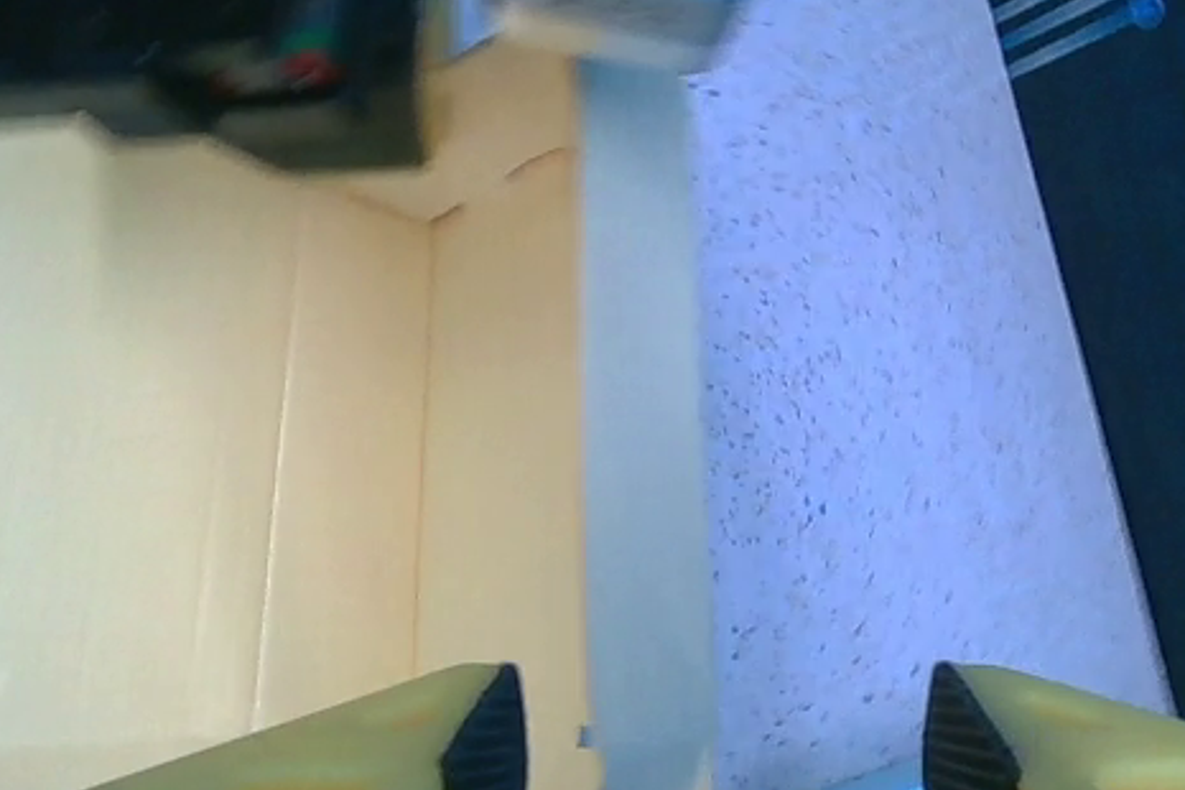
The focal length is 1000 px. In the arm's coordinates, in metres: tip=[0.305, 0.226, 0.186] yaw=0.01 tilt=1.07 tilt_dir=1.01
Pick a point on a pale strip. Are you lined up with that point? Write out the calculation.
Pale strip: pixel (648, 490)
Where the gripper would land if it went straight down: (145, 725)
Gap right in the picture ≈ 0.054 m
Gap up in the picture ≈ 0.043 m
Picture right, in the arm's axes = (cos(yaw), sin(yaw)) = (cos(0.01), sin(0.01)) = (1.000, 0.010)
Picture up, in the arm's axes = (-sin(yaw), cos(yaw)) = (-0.010, 1.000)
Move = gap right × picture right + gap up × picture up = 0.054 × (1.000, 0.010) + 0.043 × (-0.010, 1.000) = (0.054, 0.044) m
Target = tip + move = (0.305, 0.226) + (0.054, 0.044) = (0.359, 0.270) m
Length of the move = √(0.054² + 0.044²) = 0.070 m
Lined up (within 0.02 m)? 0.070 ≥ 0.02, so no
